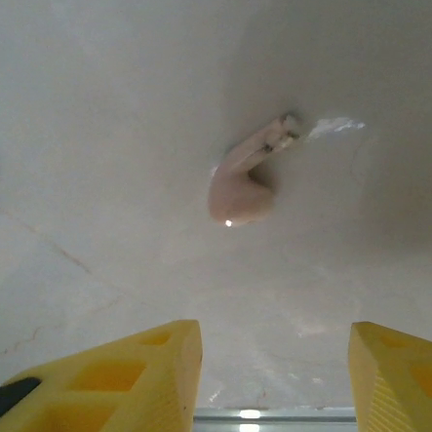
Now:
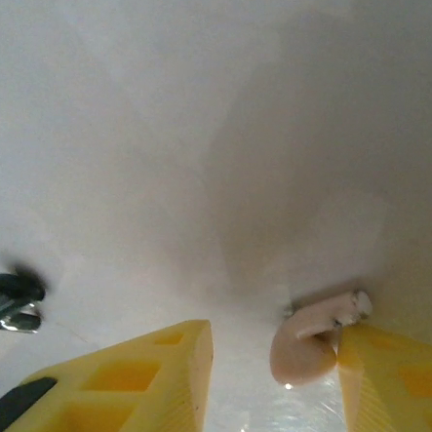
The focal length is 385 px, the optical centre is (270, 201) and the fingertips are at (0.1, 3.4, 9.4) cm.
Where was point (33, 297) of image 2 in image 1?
out of view
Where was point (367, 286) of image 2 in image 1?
[294, 110]
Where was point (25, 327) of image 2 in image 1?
out of view
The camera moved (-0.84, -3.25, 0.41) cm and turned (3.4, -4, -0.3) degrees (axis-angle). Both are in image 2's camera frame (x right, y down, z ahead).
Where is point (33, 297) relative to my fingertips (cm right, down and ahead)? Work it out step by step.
In image 1: out of view, so can't triangulate
Estimated depth ≈ 11.5 cm
Right of the camera = (x − centre x) × depth / focal length = (33 − 270) × 11.5 / 385 = -7.1 cm
Down from the camera = (y − centre y) × depth / focal length = (297 − 201) × 11.5 / 385 = 2.9 cm
From the fingertips = (right, down, depth) − fingertips = (-7.1, 2.9, 11.5) − (0.1, 3.4, 9.4) = (-7.2, -0.5, 2.1) cm
Would the fingertips close on that exact spot? no
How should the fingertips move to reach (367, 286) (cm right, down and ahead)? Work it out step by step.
In image 1: (294, 110)
Lens distortion: small
Corrected for the turn = (294, 110) rotated by (-3.4, 4, 0.3) degrees = (321, 133)
Disparity in y = 133 − 286 = -153 px
Pixels from centre = 133 − 201 = -68 px
Depth = (focal length × move down − pixels from centre × move ahead) / disparity = (385 × (-3.25) − (-68) × 0.41) / (-153) = (-1251.25 − (-27.88)) / (-153) = -1223.37 / (-153) = 8.0 cm
Right of the camera = (x − centre x) × depth / focal length = (367 − 270) × 8.0 / 385 = 2.0 cm
Down from the camera = (y − centre y) × depth / focal length = (286 − 201) × 8.0 / 385 = 1.8 cm
From the fingertips = (right, down, depth) − fingertips = (2.0, 1.8, 8.0) − (0.1, 3.4, 9.4) = (1.9, -1.6, -1.4) cm
Would the fingertips close on that exact spot? no
